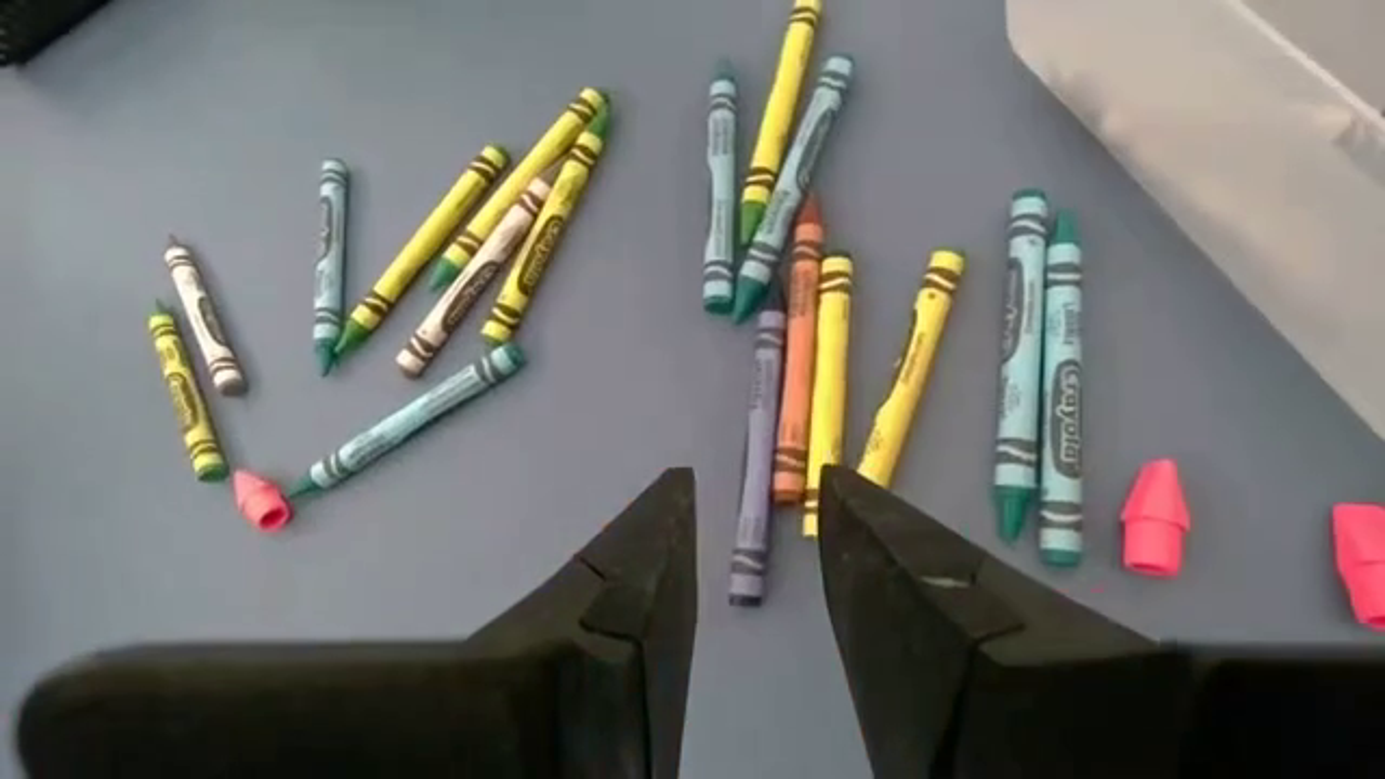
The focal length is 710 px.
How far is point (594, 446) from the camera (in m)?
0.207
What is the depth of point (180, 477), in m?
0.253
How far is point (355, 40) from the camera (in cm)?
30.3
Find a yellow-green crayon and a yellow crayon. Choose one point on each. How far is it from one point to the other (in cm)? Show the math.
Yellow-green crayon: at (373, 310), depth ~ 24.3 cm
Yellow crayon: at (200, 436), depth ~ 24.6 cm
Offset across the image ~ 7.7 cm
Depth offset = 24.6 - 24.3 = 0.3 cm
Distance = sqrt(offset across the image**2 + depth offset**2) = sqrt(7.7**2 + 0.3**2) = 7.7 cm
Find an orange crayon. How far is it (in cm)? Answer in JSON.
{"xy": [795, 407], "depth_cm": 18.6}
